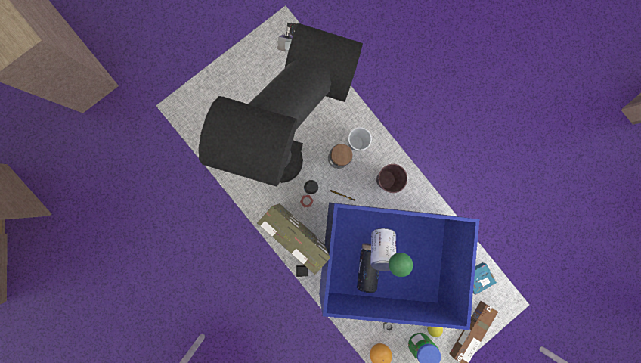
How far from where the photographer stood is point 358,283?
1156 mm

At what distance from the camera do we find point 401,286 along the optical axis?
3.958 ft

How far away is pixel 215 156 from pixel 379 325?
0.912 m

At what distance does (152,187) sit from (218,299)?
2.140 feet

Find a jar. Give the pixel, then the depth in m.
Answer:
(424, 349), 1.104 m

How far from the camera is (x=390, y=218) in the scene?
47.76 inches

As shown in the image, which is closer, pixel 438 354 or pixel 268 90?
pixel 268 90

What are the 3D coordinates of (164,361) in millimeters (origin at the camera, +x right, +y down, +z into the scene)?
(-777, 897, 1831)

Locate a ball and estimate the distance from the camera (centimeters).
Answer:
(401,264), 99.3 centimeters

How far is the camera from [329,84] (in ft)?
2.081

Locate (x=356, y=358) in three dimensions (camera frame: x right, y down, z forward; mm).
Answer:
(183, 900, 1876)

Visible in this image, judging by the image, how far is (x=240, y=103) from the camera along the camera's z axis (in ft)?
1.774

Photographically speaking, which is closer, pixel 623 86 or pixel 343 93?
pixel 343 93

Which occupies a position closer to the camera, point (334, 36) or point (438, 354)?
point (334, 36)

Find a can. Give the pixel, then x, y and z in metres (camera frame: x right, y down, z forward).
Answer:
(382, 248), at (0.181, 0.195, 1.071)

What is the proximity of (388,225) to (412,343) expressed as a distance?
0.377 m

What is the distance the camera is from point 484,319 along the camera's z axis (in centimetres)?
117.6

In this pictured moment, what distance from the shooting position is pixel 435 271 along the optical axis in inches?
47.78

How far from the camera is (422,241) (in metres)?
1.215

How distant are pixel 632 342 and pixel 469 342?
4.756 feet
